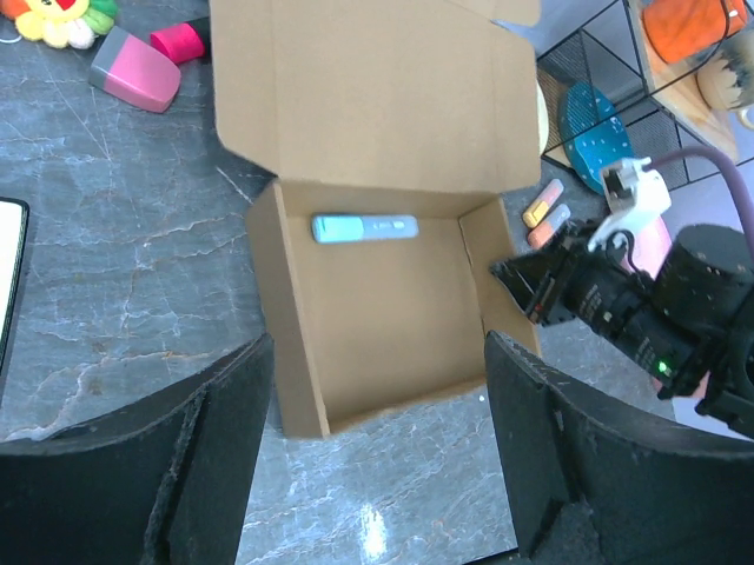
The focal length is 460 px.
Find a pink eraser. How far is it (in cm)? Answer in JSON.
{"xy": [132, 71], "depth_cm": 32.4}
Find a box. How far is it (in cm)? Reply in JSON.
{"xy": [383, 106], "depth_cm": 36.8}
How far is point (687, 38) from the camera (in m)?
0.558
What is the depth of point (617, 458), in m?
0.064
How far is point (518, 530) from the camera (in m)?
0.113
